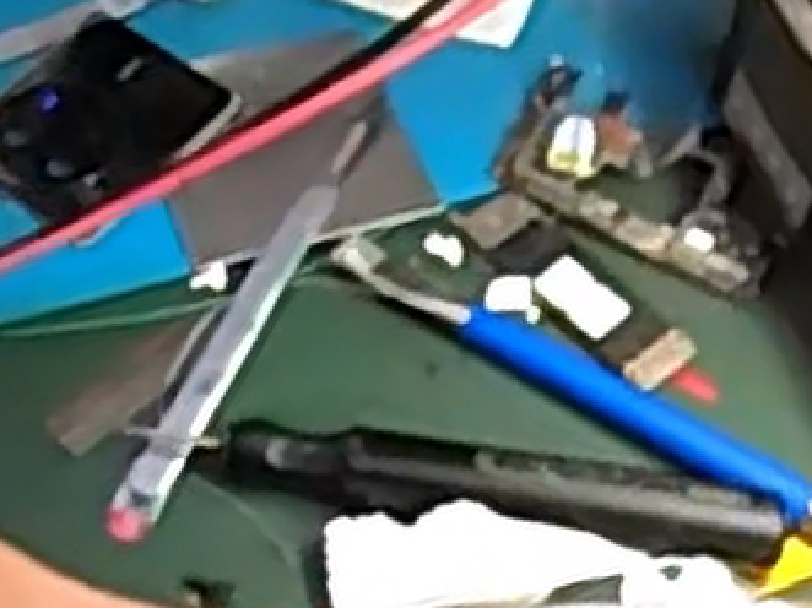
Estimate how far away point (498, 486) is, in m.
0.440
